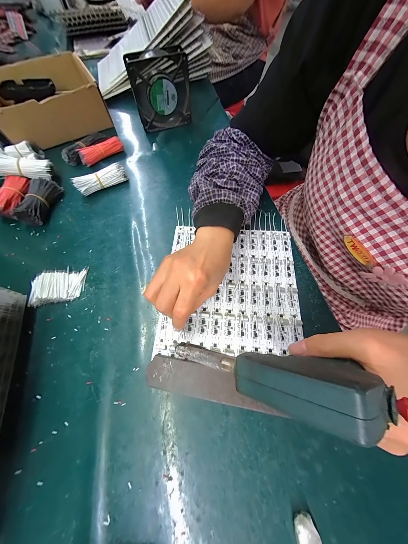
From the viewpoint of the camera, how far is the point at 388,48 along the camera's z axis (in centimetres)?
14.0

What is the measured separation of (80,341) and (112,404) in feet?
0.299

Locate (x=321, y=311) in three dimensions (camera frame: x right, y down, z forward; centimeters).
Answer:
(16.6, 5.6, 25.4)

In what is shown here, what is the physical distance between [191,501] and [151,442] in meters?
0.064

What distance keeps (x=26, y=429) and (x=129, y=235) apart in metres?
0.276

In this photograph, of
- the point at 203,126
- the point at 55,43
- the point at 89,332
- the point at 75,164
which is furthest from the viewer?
the point at 55,43

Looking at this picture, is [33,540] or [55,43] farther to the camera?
[55,43]

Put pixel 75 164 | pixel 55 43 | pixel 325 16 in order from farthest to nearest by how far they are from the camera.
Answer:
pixel 55 43, pixel 75 164, pixel 325 16

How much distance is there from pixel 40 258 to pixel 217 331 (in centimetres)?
31.5

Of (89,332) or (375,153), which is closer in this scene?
(375,153)

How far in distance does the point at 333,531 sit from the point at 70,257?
1.494 ft

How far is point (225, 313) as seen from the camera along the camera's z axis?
9.99 inches

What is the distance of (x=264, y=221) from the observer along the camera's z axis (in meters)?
0.321

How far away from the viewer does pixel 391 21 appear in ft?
0.448

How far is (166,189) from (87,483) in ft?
1.393

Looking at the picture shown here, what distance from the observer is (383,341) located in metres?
0.135

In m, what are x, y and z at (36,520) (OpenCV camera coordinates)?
(-0.163, 0.241, 0.174)

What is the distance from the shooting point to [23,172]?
34.6cm

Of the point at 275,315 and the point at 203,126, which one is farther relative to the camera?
the point at 203,126

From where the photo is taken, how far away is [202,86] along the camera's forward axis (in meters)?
0.501

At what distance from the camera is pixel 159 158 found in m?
0.406

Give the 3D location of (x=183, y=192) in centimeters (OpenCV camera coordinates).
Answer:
(-4.0, -15.8, 35.7)

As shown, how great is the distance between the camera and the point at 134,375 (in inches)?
8.87
